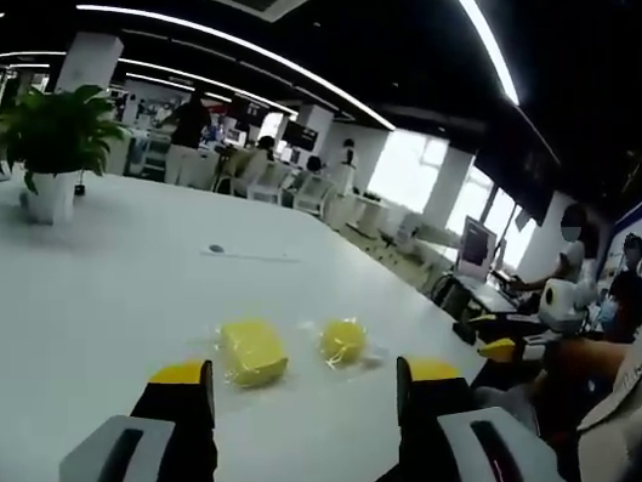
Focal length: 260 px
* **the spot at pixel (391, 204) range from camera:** 5.41 m
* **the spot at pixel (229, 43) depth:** 3.56 m
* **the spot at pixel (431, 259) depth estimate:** 2.29 m
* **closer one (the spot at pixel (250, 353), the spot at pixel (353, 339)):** The spot at pixel (250, 353)
